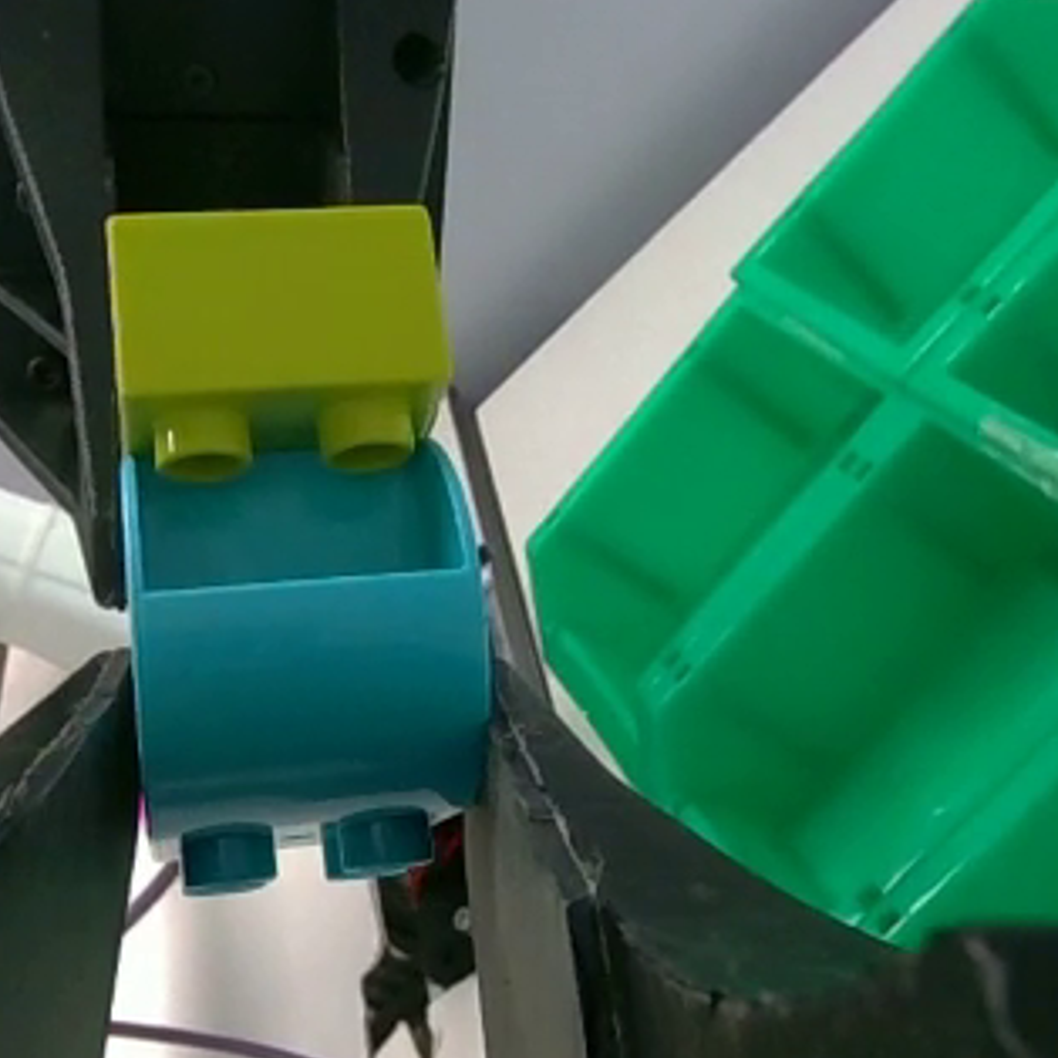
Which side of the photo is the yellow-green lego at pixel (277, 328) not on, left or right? right
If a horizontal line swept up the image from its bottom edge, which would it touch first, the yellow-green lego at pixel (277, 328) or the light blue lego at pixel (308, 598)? the light blue lego
